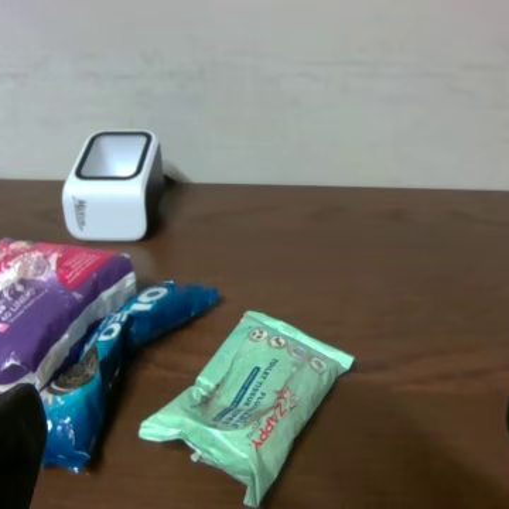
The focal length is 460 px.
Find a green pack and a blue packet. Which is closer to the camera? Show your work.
Green pack: pixel (238, 416), depth ≈ 25.7 cm
Blue packet: pixel (163, 308), depth ≈ 34.6 cm
Compare the depths: 25.7 < 34.6
Answer: green pack
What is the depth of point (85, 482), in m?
0.258
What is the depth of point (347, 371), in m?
0.328
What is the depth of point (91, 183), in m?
0.469
